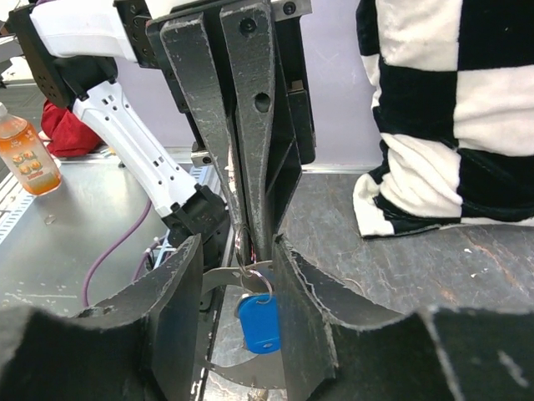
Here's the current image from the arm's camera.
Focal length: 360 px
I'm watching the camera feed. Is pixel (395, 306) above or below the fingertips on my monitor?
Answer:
below
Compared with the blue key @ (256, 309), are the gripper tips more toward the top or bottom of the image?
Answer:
top
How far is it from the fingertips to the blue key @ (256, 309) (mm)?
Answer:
41
